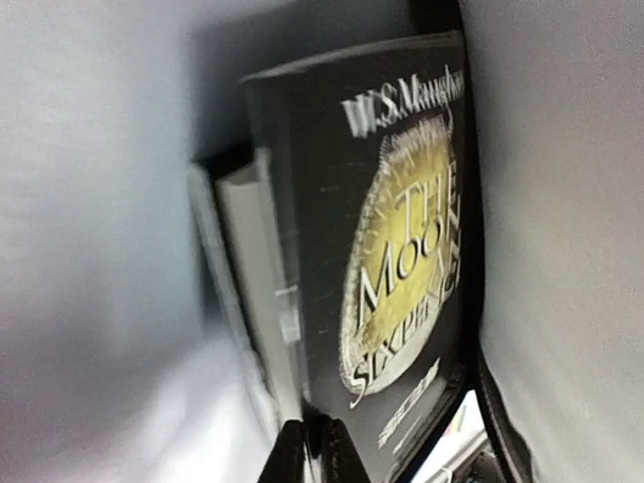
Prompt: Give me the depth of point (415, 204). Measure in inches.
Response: Estimated at 4.5 inches.

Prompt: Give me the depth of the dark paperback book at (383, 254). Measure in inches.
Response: Estimated at 4.2 inches.

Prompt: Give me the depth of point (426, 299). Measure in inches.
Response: Estimated at 5.1 inches.

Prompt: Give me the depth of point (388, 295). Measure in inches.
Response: Estimated at 4.4 inches.

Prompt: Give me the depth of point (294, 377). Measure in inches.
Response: Estimated at 3.6 inches.

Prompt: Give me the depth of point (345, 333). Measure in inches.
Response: Estimated at 3.9 inches.

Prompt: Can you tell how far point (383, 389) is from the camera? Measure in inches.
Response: The depth is 4.7 inches.

